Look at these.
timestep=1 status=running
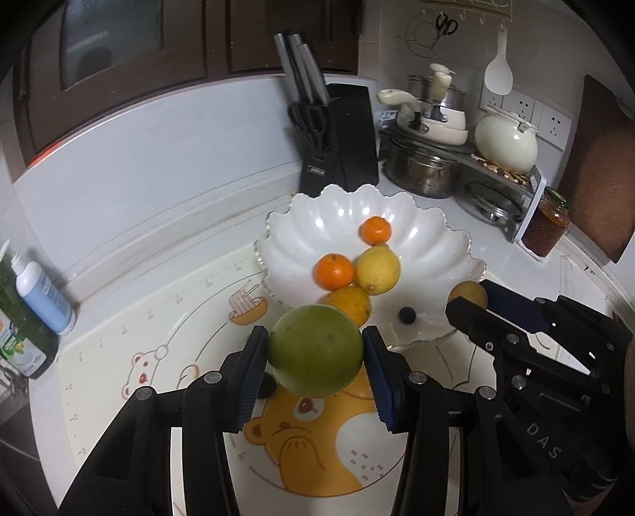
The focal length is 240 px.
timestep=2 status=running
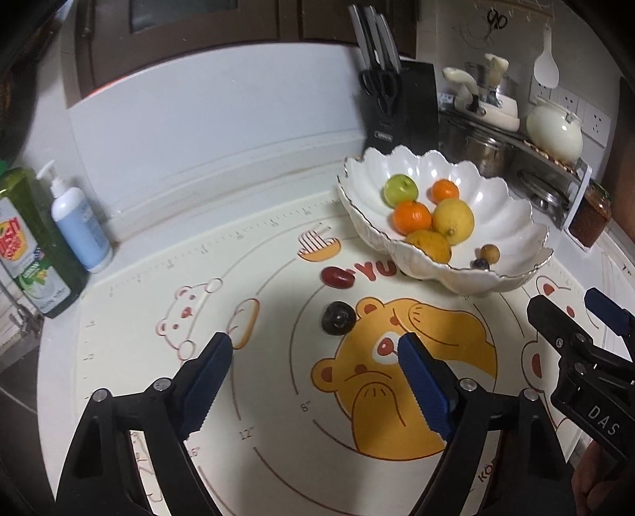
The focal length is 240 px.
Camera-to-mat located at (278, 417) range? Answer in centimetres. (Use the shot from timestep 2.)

around 15.7 cm

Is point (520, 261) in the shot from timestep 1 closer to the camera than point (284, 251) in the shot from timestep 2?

no

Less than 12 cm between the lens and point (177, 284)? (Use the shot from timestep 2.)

no

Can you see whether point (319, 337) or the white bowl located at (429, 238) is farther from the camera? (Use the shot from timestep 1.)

the white bowl located at (429, 238)

